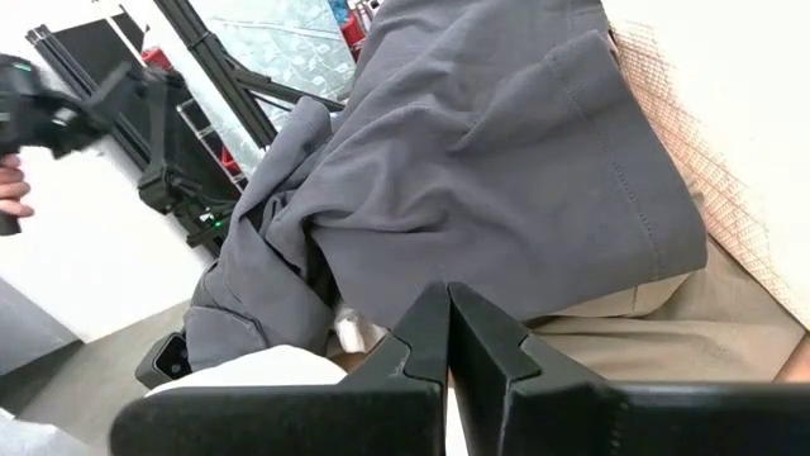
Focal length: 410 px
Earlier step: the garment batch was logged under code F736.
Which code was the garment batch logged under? The garment batch was logged under code F736.
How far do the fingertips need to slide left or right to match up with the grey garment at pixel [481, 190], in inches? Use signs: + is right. +1.1
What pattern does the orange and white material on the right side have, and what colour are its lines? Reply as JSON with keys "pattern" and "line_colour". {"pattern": "grid", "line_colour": "orange"}
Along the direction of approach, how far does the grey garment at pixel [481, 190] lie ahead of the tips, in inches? 5.1
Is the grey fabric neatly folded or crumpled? Loosely crumpled
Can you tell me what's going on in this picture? A black gripper points toward a crumpled grey piece of fabric lying on top of beige cloth, with a hand and black equipment visible at the left.
